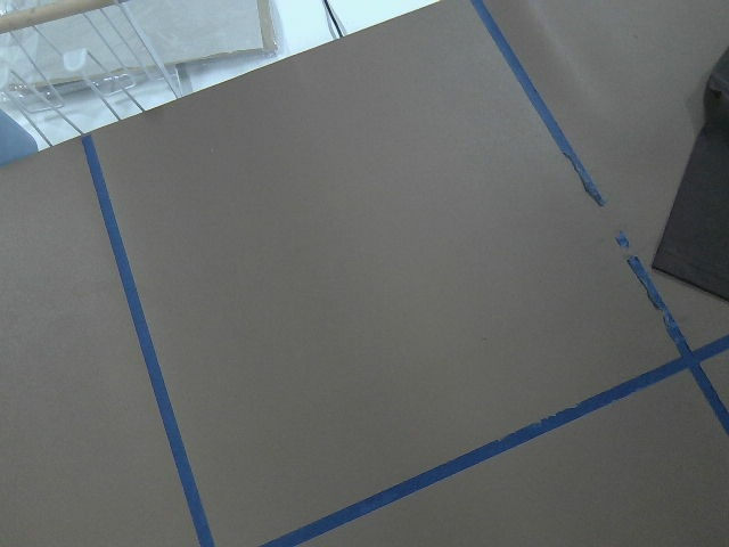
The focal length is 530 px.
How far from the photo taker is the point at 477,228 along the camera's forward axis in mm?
461

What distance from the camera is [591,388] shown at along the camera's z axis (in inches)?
16.54

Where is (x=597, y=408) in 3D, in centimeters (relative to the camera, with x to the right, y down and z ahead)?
(18.3, 10.4, 41.6)

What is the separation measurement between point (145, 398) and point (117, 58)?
383mm

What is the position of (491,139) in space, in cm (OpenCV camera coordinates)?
(11.6, -12.5, 48.4)

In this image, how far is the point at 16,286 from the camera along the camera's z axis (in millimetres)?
461

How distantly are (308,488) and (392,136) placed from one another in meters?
0.31

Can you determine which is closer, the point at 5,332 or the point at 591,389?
the point at 591,389

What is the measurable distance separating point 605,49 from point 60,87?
57.0cm

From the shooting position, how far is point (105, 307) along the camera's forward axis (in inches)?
17.85

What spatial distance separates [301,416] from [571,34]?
1.434ft

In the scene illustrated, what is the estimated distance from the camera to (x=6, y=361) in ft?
1.45

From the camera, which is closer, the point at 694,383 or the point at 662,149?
the point at 694,383

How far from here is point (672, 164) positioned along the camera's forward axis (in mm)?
471

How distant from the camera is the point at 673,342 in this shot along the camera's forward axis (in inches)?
16.84

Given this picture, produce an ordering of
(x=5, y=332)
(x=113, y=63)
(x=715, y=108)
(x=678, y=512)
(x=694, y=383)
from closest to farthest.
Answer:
(x=678, y=512)
(x=694, y=383)
(x=5, y=332)
(x=715, y=108)
(x=113, y=63)

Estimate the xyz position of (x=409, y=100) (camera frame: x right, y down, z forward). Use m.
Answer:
(0.042, -0.165, 0.499)

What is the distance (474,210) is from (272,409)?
9.47 inches

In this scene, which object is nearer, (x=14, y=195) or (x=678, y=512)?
(x=678, y=512)

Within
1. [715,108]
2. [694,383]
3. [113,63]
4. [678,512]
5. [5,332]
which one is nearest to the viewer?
[678,512]

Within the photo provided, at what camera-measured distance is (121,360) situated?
0.44 meters

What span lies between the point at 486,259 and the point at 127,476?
1.115 ft

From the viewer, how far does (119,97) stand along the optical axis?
58.2 cm
